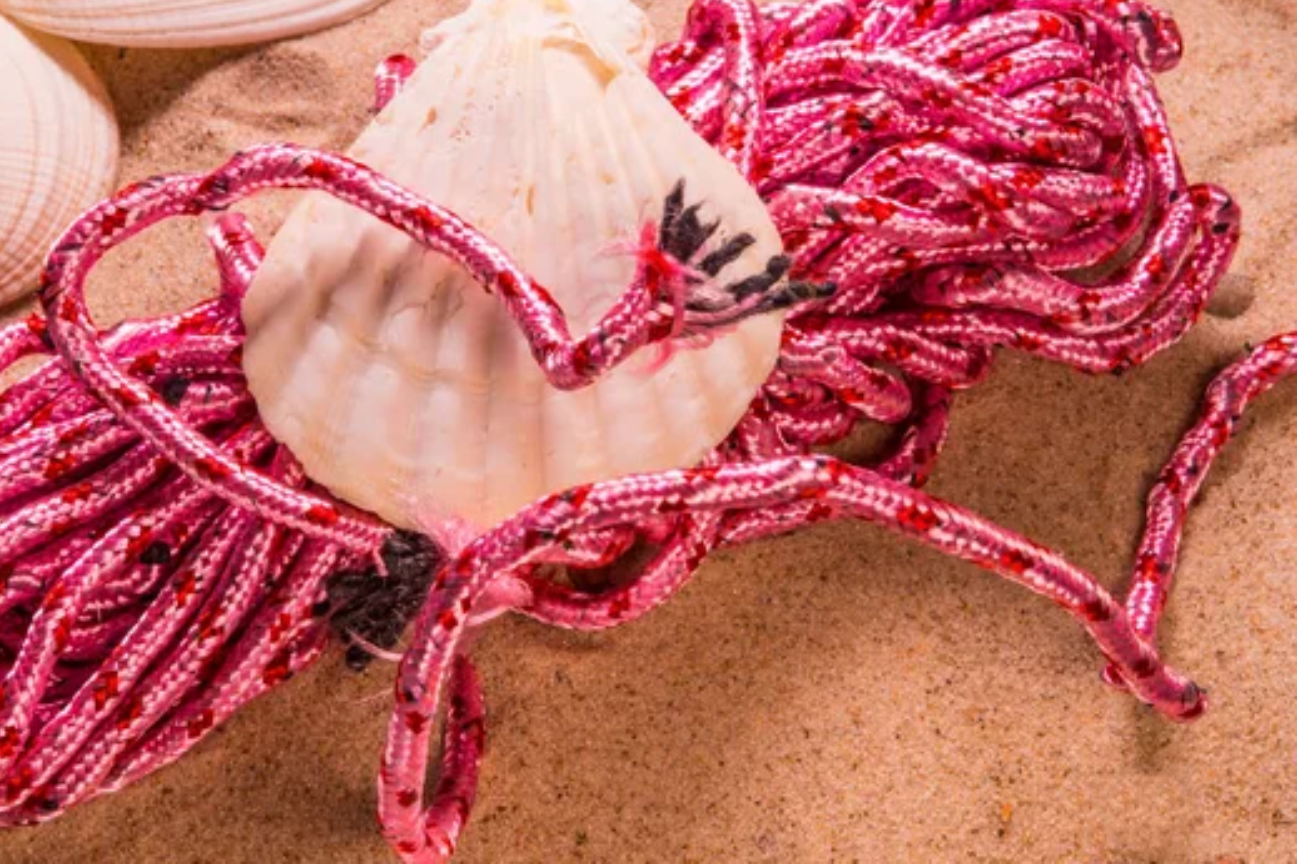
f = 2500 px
**Across, is the large ribbed seashell near x=439, y=336 bigger than 70 millimetres? (Y/N)**
Y

**Camera-to-large ribbed seashell near x=439, y=336 range, in mm? Leave out the unit.**
455

